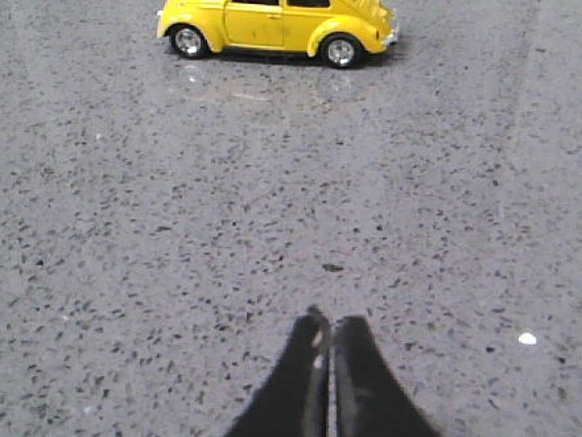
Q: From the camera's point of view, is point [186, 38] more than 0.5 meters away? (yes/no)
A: no
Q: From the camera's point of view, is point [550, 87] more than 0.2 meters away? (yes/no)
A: yes
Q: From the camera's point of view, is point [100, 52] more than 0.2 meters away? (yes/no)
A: yes
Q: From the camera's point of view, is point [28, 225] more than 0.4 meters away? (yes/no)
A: no
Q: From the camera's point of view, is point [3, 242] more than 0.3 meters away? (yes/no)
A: no
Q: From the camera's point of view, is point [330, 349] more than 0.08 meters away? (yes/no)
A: yes
